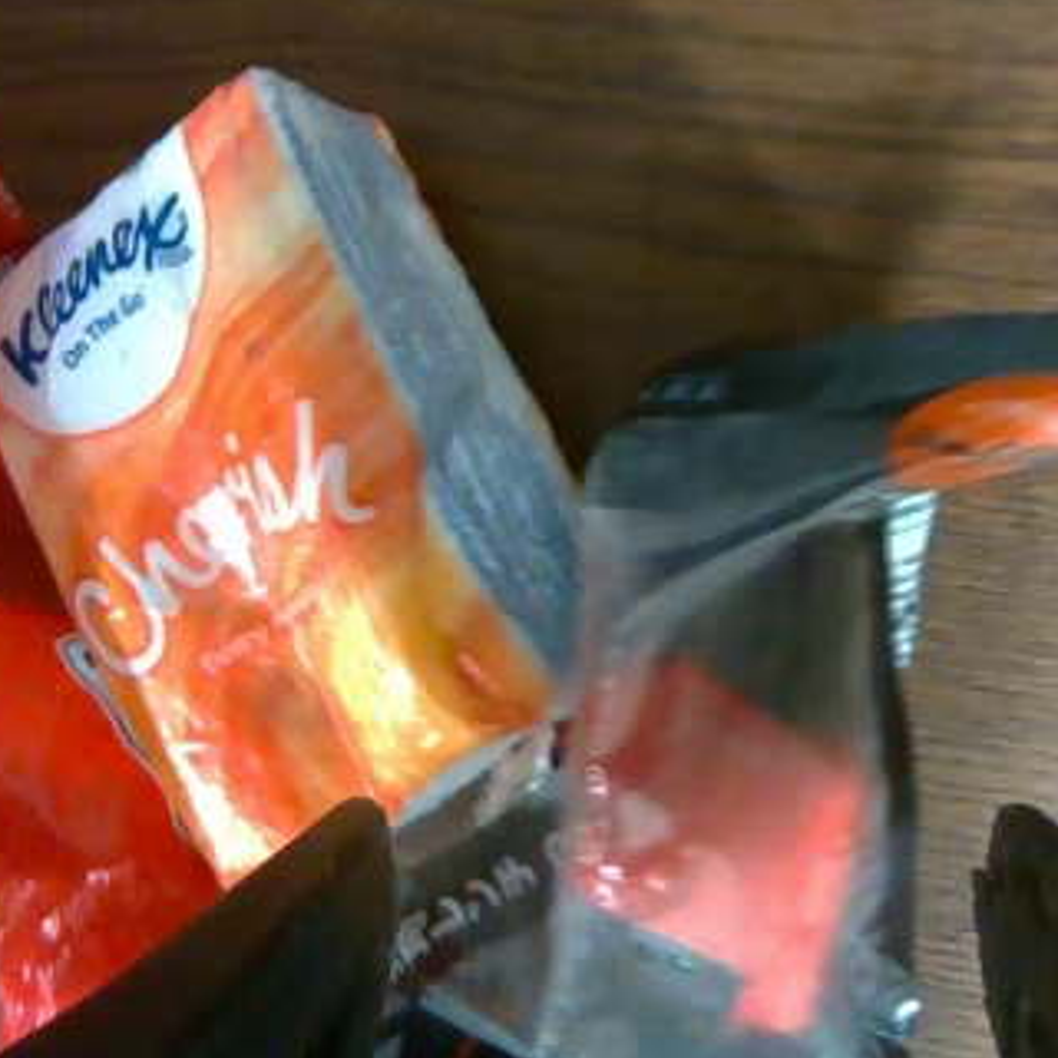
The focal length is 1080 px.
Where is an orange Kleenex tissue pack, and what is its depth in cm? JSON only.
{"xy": [269, 424], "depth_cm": 10.5}
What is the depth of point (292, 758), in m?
0.109
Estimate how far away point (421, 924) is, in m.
0.121
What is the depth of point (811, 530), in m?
0.097
